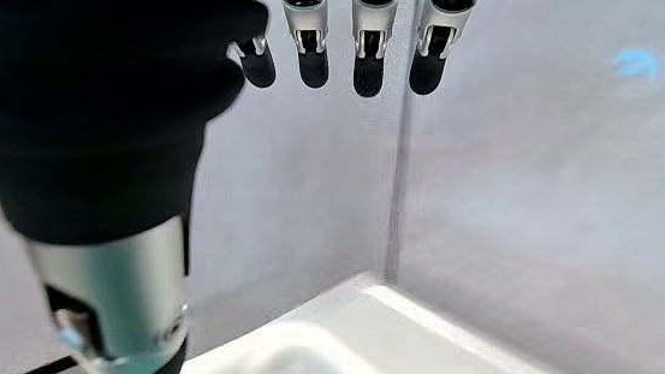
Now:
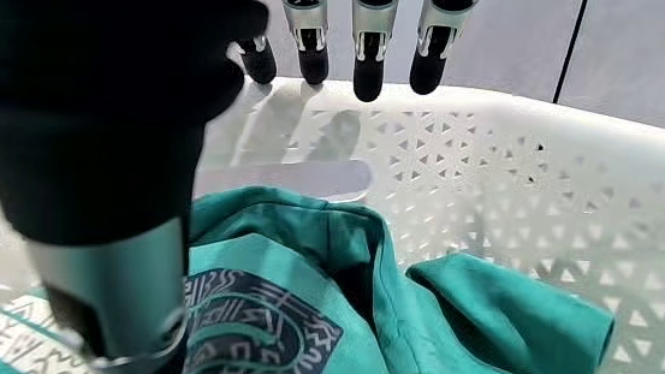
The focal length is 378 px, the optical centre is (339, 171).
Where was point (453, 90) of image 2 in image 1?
[271, 333]
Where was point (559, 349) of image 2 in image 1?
out of view
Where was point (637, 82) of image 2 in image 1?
[445, 215]
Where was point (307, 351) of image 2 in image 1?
out of view
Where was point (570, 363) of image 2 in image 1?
out of view
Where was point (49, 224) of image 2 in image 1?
on the gripper
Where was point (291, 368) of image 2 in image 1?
out of view
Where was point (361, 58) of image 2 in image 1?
on the gripper
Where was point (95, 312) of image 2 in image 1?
on the gripper
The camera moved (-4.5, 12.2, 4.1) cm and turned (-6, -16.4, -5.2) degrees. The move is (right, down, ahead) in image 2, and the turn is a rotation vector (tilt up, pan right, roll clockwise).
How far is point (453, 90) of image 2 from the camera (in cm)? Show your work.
In image 1: (271, 333)
Lens distortion: small
Without the rotation = (271, 333) rotated by (6, 16.4, 5.2) degrees = (369, 284)
Disparity in y = 284 - 90 = 194 px
Pixels from centre = 284 - 171 = 113 px
Depth = (focal length * move down - pixels from centre * move ahead) / disparity = (378 * 12.2 - 113 * 4.1) / 194 = (4611.6 - 463.3) / 194 = 4148.3 / 194 = 21.4 cm
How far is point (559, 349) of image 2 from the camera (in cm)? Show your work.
In image 1: out of view, so can't triangulate
Depth ~ 15.4 cm
